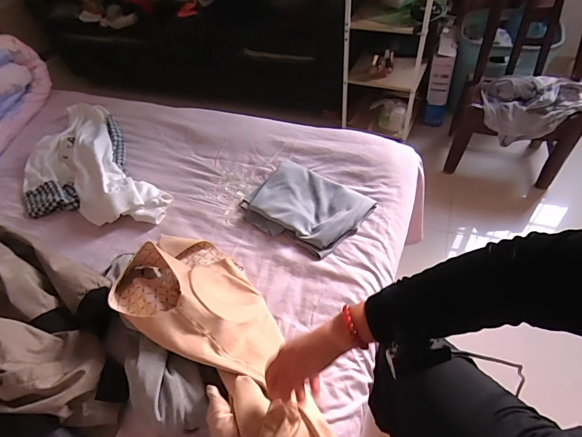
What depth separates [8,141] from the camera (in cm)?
112.1

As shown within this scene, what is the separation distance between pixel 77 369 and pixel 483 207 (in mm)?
1525

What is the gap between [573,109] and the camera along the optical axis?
4.421ft

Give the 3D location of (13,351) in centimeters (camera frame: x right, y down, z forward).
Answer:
(-42.7, 20.4, 55.8)

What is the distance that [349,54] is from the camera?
1.547 m

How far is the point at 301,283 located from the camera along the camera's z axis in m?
0.706

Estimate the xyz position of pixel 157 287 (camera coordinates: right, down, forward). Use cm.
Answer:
(-23.3, 12.1, 63.7)

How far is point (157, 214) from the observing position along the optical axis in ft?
2.743

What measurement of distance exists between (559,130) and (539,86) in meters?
0.198

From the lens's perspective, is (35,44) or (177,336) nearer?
(177,336)

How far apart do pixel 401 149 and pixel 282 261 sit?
432mm

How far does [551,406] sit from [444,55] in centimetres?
153.9

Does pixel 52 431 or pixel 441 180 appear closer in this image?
pixel 52 431

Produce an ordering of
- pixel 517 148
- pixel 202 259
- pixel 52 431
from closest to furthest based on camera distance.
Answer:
pixel 52 431, pixel 202 259, pixel 517 148

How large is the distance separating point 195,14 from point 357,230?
1752 mm

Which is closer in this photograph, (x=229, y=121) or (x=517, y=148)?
(x=229, y=121)

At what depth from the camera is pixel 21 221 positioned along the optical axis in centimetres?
89.0

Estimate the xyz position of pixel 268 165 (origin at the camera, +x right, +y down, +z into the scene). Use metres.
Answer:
(-0.059, -0.135, 0.931)

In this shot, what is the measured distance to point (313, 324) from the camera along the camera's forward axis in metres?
0.647

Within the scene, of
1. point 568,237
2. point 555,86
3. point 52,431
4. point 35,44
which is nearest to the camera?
point 568,237

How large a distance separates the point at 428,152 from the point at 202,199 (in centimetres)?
137.6

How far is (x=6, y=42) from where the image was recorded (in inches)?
42.77

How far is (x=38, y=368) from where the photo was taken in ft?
1.838
